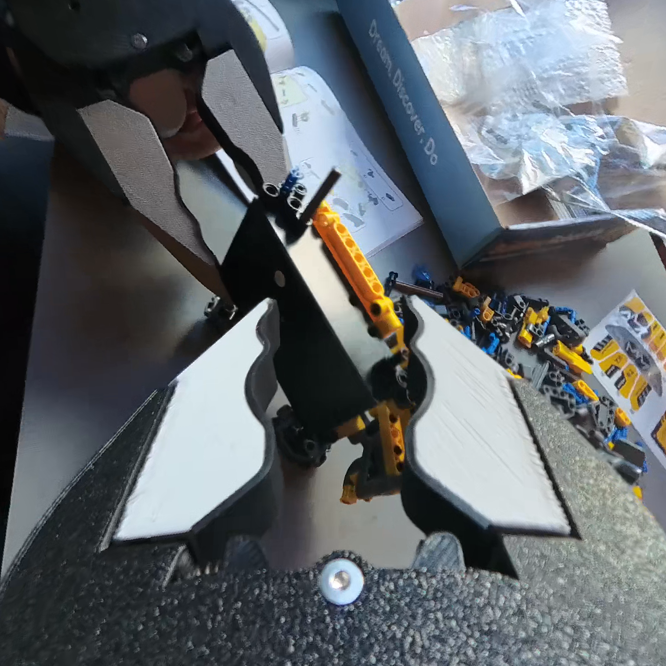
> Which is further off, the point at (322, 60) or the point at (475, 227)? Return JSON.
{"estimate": "point at (322, 60)"}
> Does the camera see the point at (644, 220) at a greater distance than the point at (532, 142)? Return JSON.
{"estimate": false}
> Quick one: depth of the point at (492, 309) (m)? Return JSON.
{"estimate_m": 0.310}
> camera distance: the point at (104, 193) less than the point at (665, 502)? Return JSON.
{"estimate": true}
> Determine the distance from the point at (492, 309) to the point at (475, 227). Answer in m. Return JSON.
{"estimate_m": 0.071}
